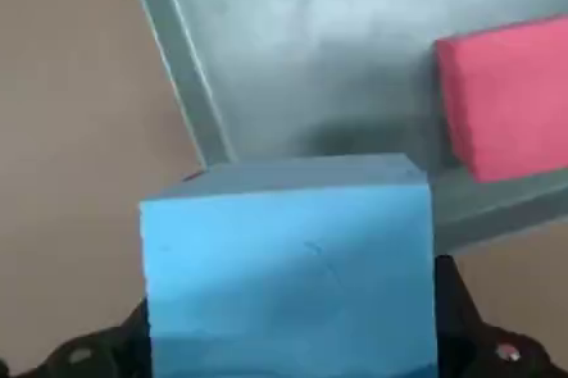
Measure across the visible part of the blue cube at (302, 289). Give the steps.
Actual span: about 6.0 cm
Edges: (148, 297), (434, 284)
Span in the image = sqrt((434 - 148)^2 + (297 - 284)^2) = 286 px
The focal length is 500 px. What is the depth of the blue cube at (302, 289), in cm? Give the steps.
Distance from the camera = focal length * actual span / span in the image = 500 * 6.0 / 286 = 10.5 cm
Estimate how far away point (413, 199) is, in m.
0.103
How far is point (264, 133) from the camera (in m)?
0.264
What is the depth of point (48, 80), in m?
0.263
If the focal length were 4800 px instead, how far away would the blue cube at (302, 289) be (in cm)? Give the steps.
Distance from the camera = focal length * actual span / span in the image = 4800 * 6.0 / 286 = 100.7 cm
